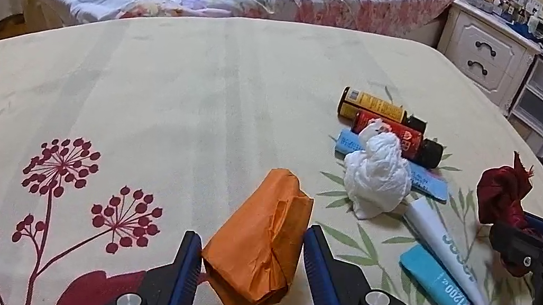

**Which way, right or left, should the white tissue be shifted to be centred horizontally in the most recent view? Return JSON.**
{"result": "left"}

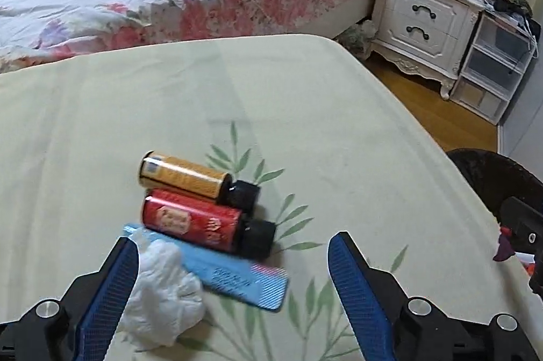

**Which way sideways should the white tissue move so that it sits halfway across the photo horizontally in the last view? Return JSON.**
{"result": "right"}

